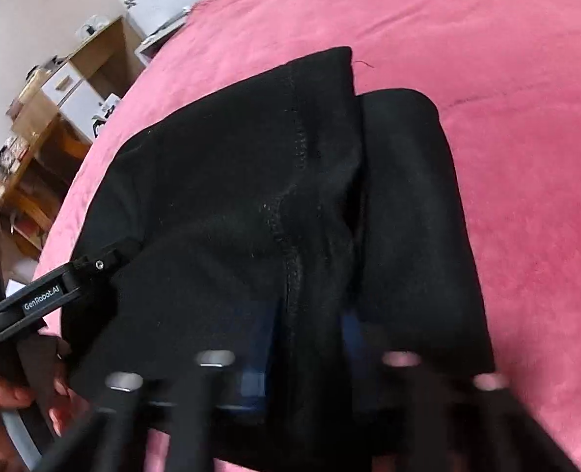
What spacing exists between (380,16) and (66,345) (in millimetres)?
461

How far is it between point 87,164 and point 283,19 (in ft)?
1.485

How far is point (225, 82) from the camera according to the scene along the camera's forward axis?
0.345 m

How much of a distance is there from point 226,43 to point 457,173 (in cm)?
47.0

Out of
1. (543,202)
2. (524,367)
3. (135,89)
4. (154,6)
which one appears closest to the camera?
(524,367)

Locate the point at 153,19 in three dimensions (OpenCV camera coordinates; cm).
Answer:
(-86.6, -131.4, 136.8)

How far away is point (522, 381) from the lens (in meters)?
0.095

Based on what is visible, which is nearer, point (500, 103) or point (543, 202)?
point (543, 202)

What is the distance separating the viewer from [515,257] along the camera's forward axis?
0.404 ft

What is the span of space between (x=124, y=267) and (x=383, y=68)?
25.9 centimetres

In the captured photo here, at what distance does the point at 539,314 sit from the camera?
4.16 inches

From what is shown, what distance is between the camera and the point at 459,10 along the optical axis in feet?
0.798

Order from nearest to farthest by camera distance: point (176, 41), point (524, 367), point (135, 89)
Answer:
1. point (524, 367)
2. point (135, 89)
3. point (176, 41)

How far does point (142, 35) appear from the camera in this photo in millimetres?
1500

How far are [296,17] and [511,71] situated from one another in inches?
13.72

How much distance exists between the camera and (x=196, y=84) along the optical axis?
39.1 cm

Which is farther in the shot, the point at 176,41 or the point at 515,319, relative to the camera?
the point at 176,41

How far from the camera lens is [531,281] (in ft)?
0.375

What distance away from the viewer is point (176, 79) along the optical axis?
1.500 ft

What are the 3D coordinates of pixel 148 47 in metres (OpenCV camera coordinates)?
(-0.860, -1.099, 1.393)

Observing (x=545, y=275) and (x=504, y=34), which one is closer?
(x=545, y=275)

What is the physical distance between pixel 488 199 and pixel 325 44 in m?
0.261

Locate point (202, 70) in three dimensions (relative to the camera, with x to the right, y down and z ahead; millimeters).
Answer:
(-144, -260, 416)
